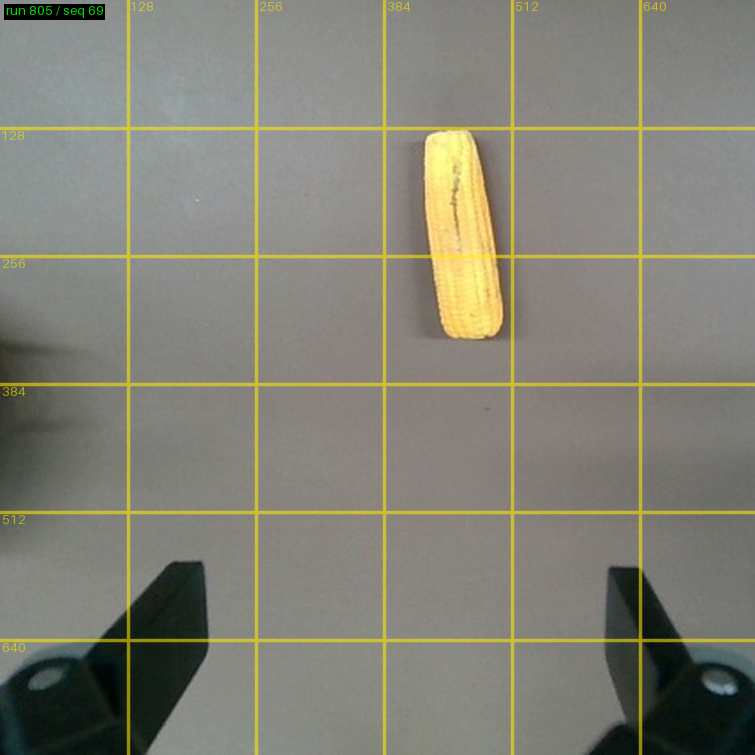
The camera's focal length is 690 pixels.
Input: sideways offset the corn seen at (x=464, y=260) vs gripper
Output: Roughly 0.019 m to the right.
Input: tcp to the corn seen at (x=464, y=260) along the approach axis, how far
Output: It's 0.342 m.
